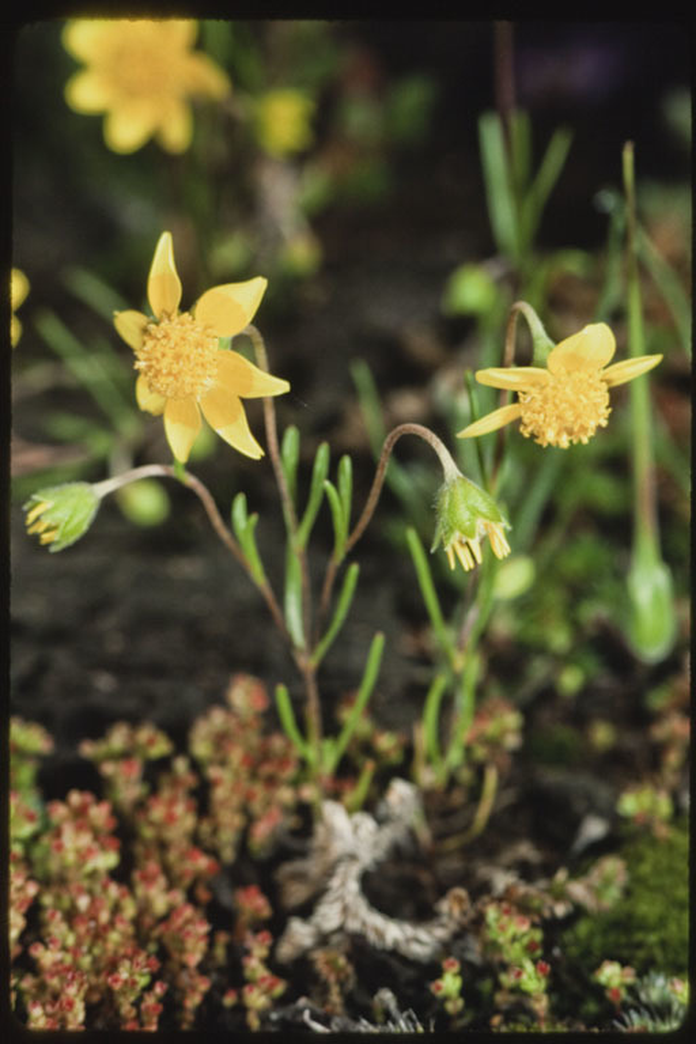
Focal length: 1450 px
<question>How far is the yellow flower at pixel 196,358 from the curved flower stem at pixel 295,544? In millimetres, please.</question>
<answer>It's about 20 mm.</answer>
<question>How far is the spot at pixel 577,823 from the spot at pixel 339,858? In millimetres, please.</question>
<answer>It's about 25 mm.</answer>
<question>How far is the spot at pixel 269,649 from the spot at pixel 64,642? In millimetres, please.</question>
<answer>It's about 23 mm.</answer>
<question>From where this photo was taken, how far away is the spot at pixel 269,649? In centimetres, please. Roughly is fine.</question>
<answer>The spot at pixel 269,649 sits about 16 cm away.</answer>
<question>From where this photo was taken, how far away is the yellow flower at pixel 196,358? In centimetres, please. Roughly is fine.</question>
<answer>The yellow flower at pixel 196,358 sits about 12 cm away.</answer>
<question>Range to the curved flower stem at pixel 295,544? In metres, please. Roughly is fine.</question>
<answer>Around 0.13 m.</answer>
